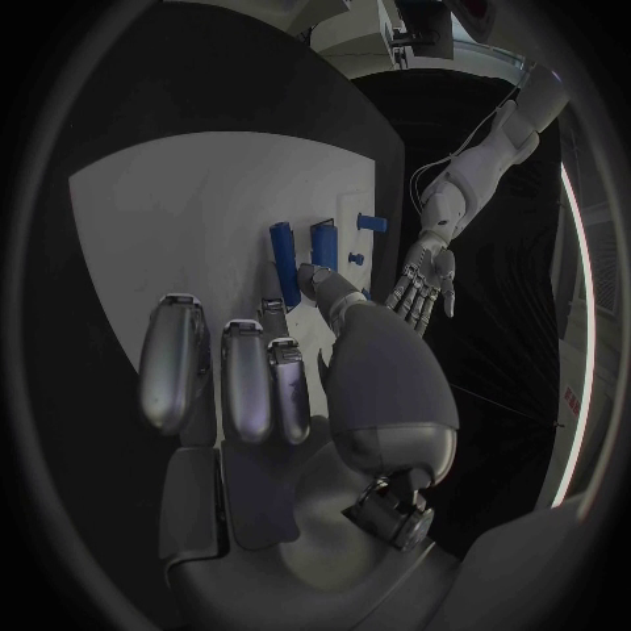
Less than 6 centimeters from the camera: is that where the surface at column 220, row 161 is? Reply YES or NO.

NO.

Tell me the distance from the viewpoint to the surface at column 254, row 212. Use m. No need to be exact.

Roughly 0.13 meters.

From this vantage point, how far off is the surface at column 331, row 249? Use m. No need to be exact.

Roughly 0.17 meters.

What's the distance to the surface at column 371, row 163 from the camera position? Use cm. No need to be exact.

Roughly 29 centimeters.

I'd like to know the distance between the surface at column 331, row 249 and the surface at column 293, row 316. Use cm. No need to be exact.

Roughly 7 centimeters.

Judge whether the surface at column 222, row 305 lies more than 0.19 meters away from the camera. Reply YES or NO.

NO.

